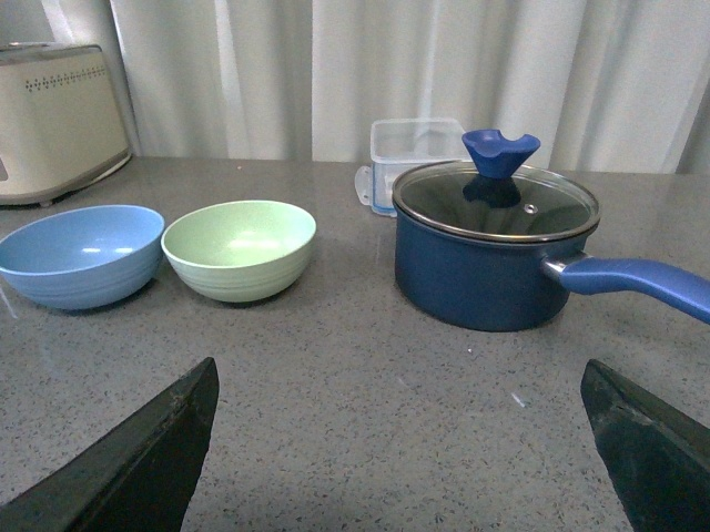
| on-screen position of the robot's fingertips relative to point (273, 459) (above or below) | Above. |
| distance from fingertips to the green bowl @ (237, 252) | 37.1 cm. |
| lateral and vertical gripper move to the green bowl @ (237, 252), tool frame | Left: 12.8 cm, down: 13.8 cm. |
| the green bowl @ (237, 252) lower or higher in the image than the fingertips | Higher. |
